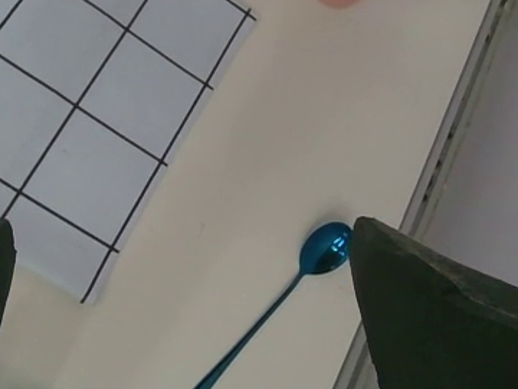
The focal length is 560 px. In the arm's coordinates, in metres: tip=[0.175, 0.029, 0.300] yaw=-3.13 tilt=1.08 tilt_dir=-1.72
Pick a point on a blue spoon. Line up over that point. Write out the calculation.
Blue spoon: pixel (324, 251)
Going straight down, the gripper lands at: (62, 246)
Gap right in the picture: about 0.222 m
Gap up in the picture: about -0.003 m
Picture right, in the arm's axes = (cos(yaw), sin(yaw)) = (cos(-3.13), sin(-3.13)) = (-1.000, -0.012)
Picture up, in the arm's axes = (-sin(yaw), cos(yaw)) = (0.012, -1.000)
Move = gap right * picture right + gap up * picture up = 0.222 * (-1.000, -0.012) + (-0.003) * (0.012, -1.000) = (-0.222, 0.000) m
Target = tip + move = (0.175, 0.029) + (-0.222, 0.000) = (-0.047, 0.029) m
Length of the move = sqrt((-0.222)^2 + 0.000^2) = 0.222 m
Lined up already (within 0.02 m)? 0.222 >= 0.02, so no
